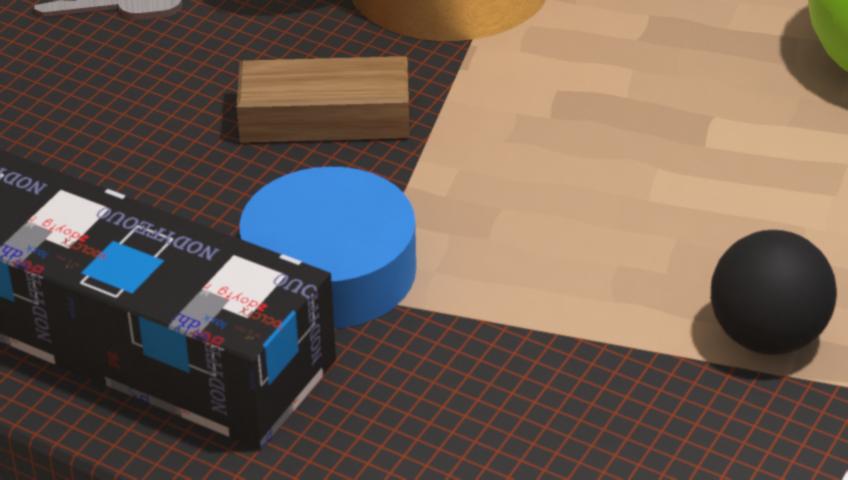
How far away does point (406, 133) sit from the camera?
778 millimetres

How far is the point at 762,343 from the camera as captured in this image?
26.65 inches

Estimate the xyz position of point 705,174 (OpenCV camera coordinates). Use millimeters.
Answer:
(99, -23, 764)

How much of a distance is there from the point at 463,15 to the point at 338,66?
0.202ft

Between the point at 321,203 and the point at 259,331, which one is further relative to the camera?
the point at 321,203

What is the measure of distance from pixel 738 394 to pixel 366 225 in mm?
134

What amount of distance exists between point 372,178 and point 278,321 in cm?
9.5

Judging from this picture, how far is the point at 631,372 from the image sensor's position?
0.69 m

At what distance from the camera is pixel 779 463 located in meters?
0.66

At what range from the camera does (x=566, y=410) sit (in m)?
0.68

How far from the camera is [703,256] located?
73.1 centimetres

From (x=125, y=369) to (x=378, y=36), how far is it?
207 millimetres

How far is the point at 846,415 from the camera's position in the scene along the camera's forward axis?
0.68 m

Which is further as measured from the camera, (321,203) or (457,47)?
(457,47)

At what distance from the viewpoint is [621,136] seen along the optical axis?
0.78 m

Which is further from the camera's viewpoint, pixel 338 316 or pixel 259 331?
pixel 338 316

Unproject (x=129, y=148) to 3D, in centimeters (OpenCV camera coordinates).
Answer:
(-10.6, -3.3, 78.0)

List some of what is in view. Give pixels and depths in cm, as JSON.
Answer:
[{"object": "block", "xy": [323, 99], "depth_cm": 76.9}, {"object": "ball", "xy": [773, 292], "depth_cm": 66.8}]
